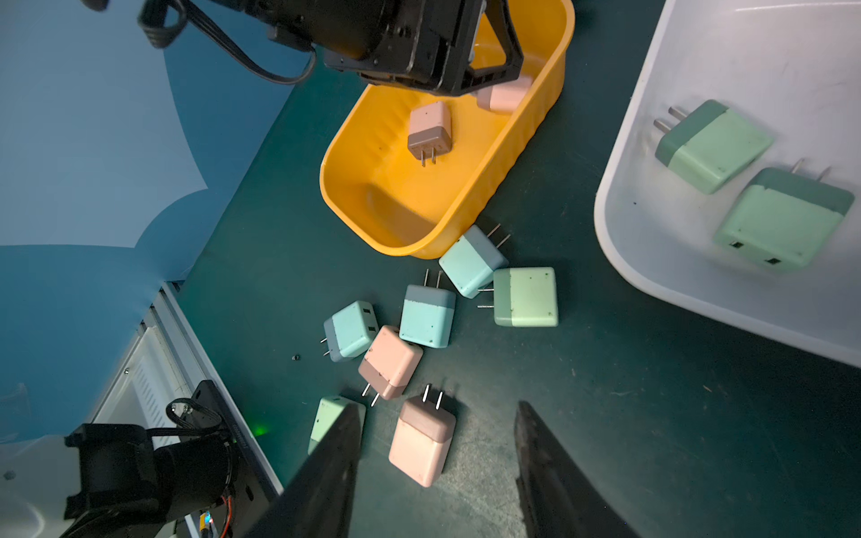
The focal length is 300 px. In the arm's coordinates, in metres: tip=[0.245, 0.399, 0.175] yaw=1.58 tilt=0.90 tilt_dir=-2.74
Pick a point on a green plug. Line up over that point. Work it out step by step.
Green plug: at (713, 144)
Where the gripper would land: (527, 397)
Error right in the image: about 0.139 m
Error up in the image: about 0.150 m
Image right, in the arm's axes = (cos(yaw), sin(yaw)) = (cos(1.58), sin(1.58)) = (-0.009, 1.000)
Image up, in the arm's axes = (-sin(yaw), cos(yaw)) = (-1.000, -0.009)
Move = error right * image right + error up * image up = 0.139 * (-0.009, 1.000) + 0.150 * (-1.000, -0.009) = (-0.151, 0.138) m
New position = tip + move = (0.245, 0.399) + (-0.151, 0.138) = (0.094, 0.537) m
Distance to move = sqrt((-0.151)^2 + 0.138^2) = 0.205 m
Lined up before the move (within 0.02 m)? 0.205 >= 0.02, so no
